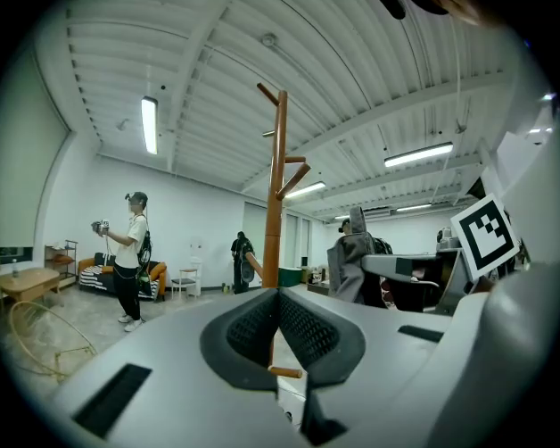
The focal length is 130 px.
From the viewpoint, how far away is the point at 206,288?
3.76 metres

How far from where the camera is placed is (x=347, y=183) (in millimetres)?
4012

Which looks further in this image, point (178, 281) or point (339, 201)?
point (339, 201)

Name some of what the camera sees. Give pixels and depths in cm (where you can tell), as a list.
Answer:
- stand (275, 192)
- bag (351, 264): 19.3 cm

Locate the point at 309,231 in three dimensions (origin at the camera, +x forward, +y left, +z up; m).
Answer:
(6.491, -1.463, -0.373)

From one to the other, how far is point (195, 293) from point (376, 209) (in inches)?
295.91

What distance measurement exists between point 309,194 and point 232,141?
3363mm

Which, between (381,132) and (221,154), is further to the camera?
(221,154)

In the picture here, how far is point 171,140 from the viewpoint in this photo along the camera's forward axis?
6.888 ft

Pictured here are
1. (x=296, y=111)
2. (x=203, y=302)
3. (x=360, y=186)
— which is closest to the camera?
(x=296, y=111)

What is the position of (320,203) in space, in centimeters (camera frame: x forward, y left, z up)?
(538.5, -167.3, 86.5)

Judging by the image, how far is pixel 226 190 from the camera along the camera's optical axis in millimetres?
4499

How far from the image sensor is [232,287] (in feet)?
14.13

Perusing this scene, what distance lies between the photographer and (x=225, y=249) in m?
4.31

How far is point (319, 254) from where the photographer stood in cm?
641.2

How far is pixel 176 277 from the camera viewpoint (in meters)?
3.21

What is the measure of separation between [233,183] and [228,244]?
6.891 feet

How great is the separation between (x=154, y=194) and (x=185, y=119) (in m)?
2.45
